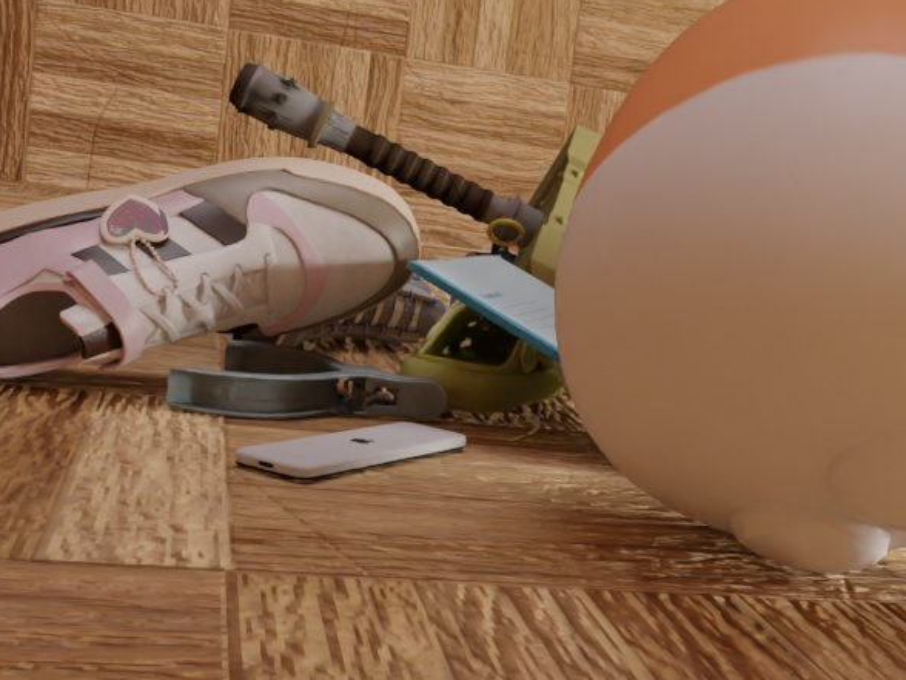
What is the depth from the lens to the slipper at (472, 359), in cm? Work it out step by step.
Opposite edges: (445, 312), (556, 395)
Actual size across the view ≈ 9.4 cm
Apparent size = √((556 - 445)² + (395 - 312)²) = 139 px
Focal length ≈ 1410 px
Distance = focal length × actual size / apparent size = 1410 × 9.4 / 139 = 95.4 cm
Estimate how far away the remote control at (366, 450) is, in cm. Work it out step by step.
Opposite edges: (249, 467), (457, 432)
Actual size across the view ≈ 11.0 cm
Apparent size = √((457 - 249)² + (467 - 432)²) = 211 px
Distance = focal length × actual size / apparent size = 1410 × 11.0 / 211 = 73.5 cm
